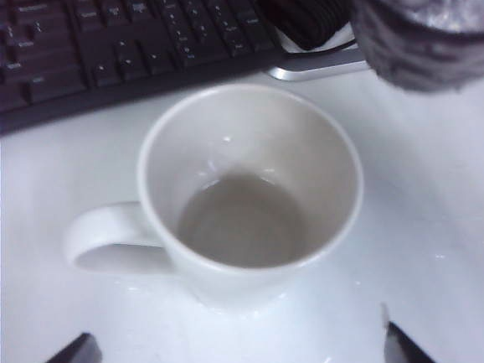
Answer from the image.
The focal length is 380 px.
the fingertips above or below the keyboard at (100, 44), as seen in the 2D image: Below.
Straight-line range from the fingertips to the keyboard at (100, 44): 27.0 cm.
